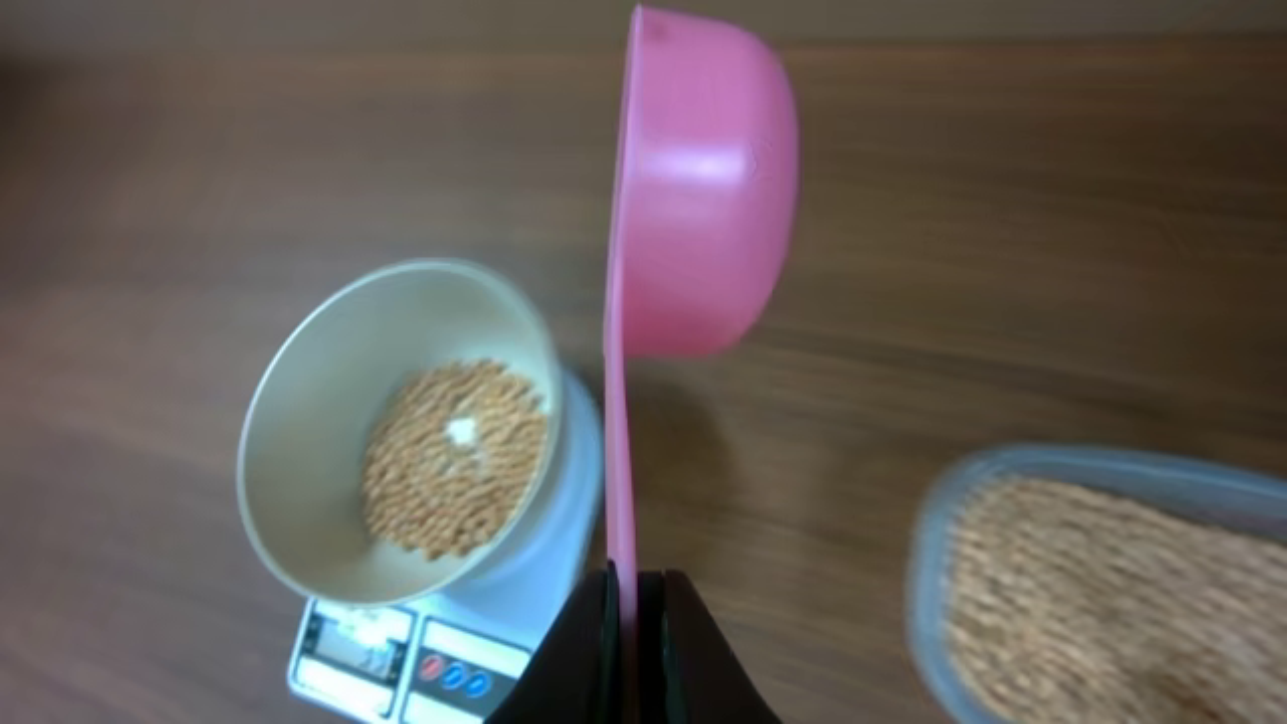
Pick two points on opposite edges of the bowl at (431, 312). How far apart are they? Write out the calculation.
Actual size ≈ 16.9 cm
Edge pixels: (267, 567), (531, 304)
Size in pixels = √((531 - 267)² + (567 - 304)²) = 373 px
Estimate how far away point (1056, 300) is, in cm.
34.8
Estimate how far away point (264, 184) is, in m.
0.550
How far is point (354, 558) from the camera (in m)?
0.331
